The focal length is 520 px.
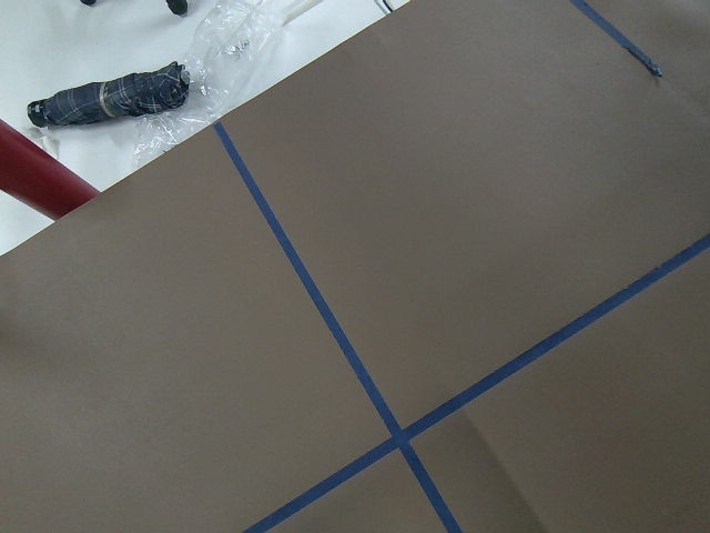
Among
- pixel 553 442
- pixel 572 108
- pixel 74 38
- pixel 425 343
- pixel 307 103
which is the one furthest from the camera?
pixel 74 38

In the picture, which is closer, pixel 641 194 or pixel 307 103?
pixel 641 194

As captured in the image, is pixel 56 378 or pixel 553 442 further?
pixel 56 378

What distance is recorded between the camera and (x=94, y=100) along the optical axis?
715mm

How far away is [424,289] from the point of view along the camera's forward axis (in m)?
0.478

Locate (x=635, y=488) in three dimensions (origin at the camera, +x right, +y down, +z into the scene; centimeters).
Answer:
(21.5, 16.8, 39.5)

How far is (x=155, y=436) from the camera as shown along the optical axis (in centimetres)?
48.0

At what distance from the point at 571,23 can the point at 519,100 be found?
0.108 meters

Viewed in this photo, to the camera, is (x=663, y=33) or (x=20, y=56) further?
(x=20, y=56)

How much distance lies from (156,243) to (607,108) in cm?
47.7

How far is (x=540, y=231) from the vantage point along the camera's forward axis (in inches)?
18.70

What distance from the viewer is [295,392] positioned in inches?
18.47

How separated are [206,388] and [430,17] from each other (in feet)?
1.519

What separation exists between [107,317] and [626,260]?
1.649 ft

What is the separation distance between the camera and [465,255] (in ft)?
1.578

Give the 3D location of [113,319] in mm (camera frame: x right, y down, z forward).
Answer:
(-248, 51, 528)

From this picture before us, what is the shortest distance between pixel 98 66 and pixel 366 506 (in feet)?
2.441

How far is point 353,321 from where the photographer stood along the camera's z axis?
1.578ft

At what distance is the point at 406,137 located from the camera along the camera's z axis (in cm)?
53.4

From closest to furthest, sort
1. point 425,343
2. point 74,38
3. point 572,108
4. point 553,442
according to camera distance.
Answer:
1. point 553,442
2. point 425,343
3. point 572,108
4. point 74,38

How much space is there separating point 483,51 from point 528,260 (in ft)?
0.785

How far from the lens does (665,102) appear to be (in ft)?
1.617

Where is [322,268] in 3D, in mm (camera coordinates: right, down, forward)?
(-32, -1, 505)
